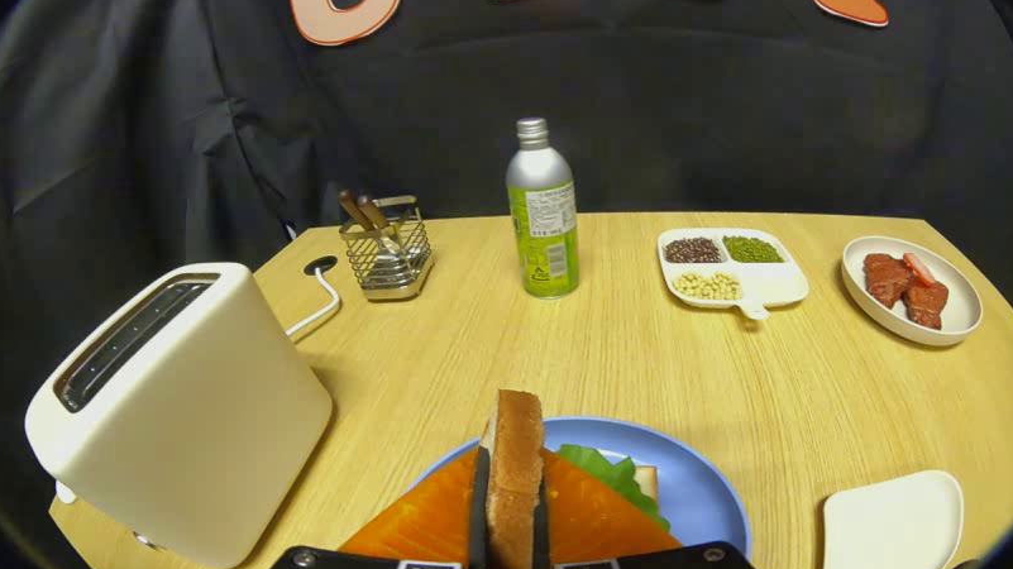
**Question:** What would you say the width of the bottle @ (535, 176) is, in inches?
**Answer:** 2.3 inches.

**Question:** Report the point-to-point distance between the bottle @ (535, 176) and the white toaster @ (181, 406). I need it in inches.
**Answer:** 13.2 inches.

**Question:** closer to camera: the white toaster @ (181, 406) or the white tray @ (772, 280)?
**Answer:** The white toaster.

